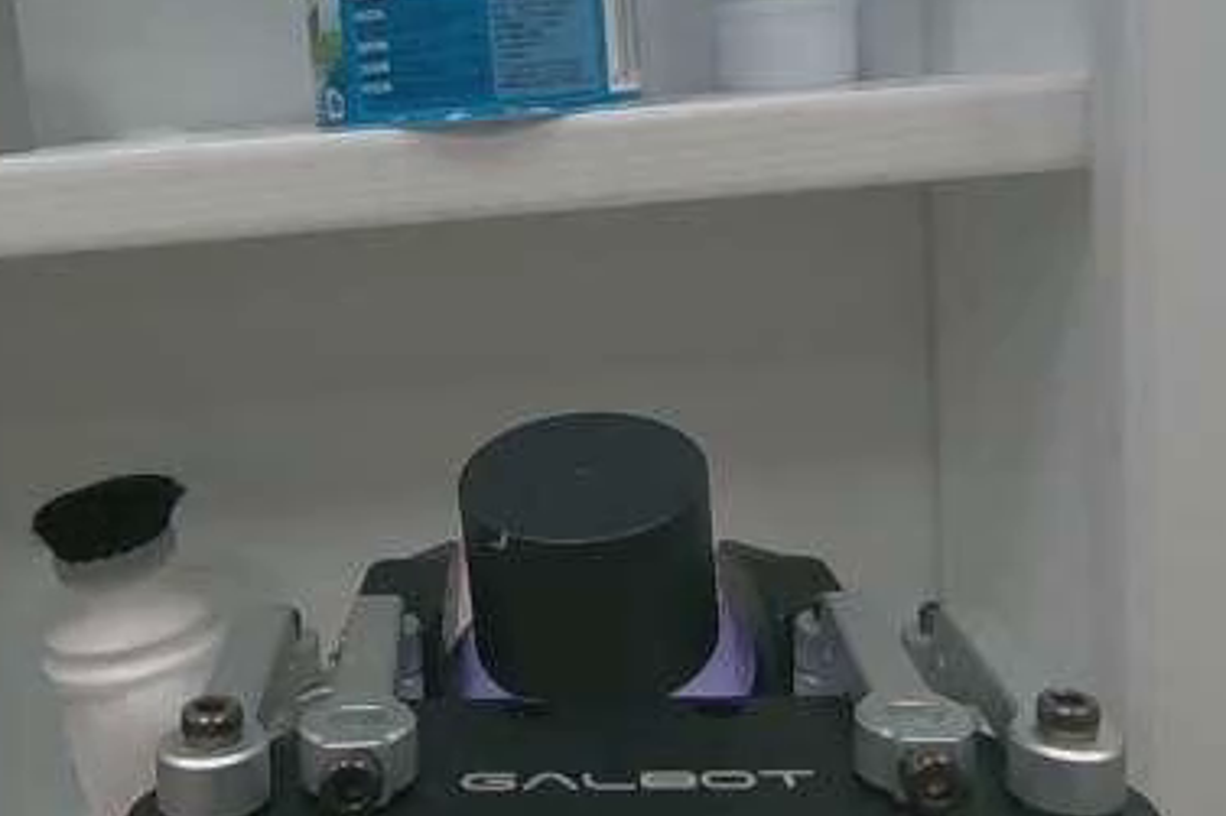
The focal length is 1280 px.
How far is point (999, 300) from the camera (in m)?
0.287
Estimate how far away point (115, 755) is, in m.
0.274
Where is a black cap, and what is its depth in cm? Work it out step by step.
Pixel: (108, 518)
Edges: (44, 539), (183, 493)
Apparent size = √((183 - 44)² + (539 - 493)²) = 146 px
True size ≈ 3.0 cm
Depth = focal length × true size / apparent size = 1280 × 3.0 / 146 = 26.3 cm
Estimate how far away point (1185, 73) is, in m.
0.214
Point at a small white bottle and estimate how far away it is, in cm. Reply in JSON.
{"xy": [138, 635], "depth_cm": 27.3}
